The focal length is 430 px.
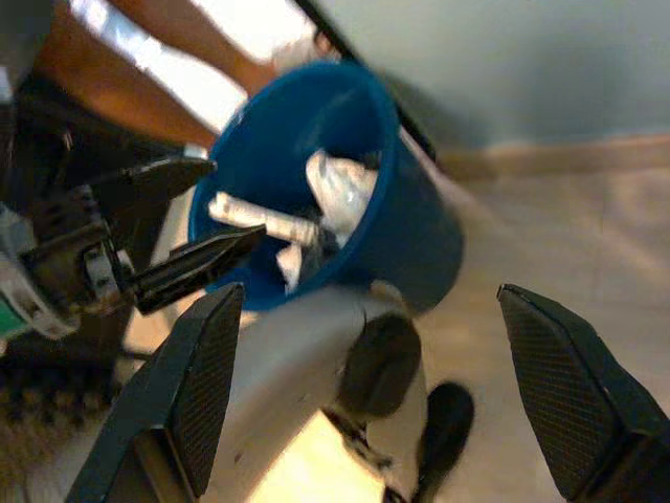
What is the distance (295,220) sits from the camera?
54.0cm

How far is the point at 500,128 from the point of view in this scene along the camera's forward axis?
53.1 centimetres

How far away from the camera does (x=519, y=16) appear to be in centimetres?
37.5

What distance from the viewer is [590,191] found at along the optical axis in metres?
0.538

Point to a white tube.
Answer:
[262,220]

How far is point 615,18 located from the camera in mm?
355

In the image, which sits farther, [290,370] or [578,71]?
[578,71]

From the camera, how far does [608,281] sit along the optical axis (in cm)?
49.3

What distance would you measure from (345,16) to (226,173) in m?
0.247

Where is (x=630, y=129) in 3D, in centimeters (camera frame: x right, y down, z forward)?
(33.7, -13.2, 47.7)

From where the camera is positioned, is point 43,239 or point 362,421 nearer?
point 43,239

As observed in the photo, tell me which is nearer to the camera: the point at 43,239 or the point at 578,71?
the point at 43,239

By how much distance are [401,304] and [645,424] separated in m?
0.260

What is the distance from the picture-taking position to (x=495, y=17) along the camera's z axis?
1.253ft

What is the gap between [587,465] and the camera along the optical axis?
0.074 m

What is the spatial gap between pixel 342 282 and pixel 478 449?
0.309 meters

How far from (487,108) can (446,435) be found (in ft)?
1.289

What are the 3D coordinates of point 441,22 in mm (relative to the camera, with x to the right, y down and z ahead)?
(101, -212, 400)
